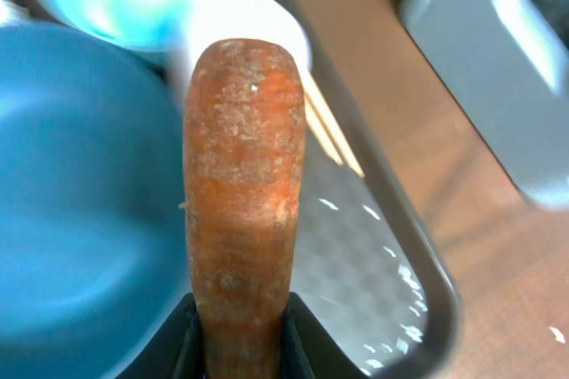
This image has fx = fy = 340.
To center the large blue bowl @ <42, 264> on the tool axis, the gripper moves 122 mm left and 64 mm down.
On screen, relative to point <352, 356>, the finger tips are higher.
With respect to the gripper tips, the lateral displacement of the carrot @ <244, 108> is 3 mm right.
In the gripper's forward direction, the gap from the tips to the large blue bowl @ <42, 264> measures 101 mm.
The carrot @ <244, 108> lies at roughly 67 mm from the camera.
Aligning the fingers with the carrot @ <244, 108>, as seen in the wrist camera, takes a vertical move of 57 mm up.
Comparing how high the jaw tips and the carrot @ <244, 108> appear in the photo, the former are lower.
